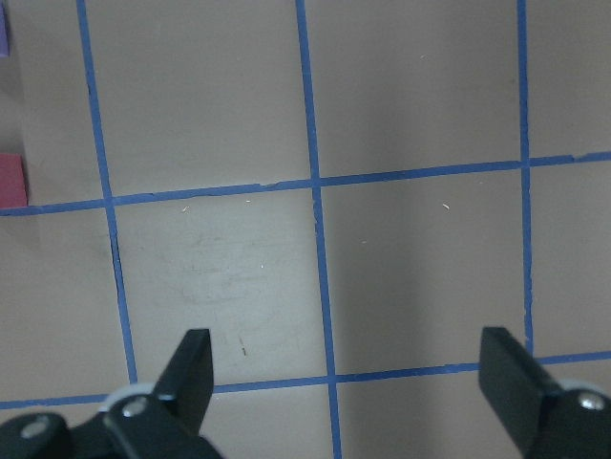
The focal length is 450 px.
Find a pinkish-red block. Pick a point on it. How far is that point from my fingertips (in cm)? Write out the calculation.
Where the fingertips would meet: at (345, 336), depth ≈ 15.9 cm
Pinkish-red block: at (13, 196), depth ≈ 49.5 cm
Ahead = object depth − fingertip depth = 49.5 − 15.9 = 33.6 cm
Right of the fingertips ≈ -34.5 cm
Down from the fingertips ≈ -7.4 cm
Straight-line distance = √(ahead² + right² + down²) = √(33.6² + (-34.5)² + (-7.4)²) = 48.7 cm
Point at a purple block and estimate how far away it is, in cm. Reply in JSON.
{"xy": [3, 21], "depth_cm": 48.3}
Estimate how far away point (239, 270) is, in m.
0.526
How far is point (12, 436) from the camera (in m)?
0.090
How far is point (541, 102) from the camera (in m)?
0.502
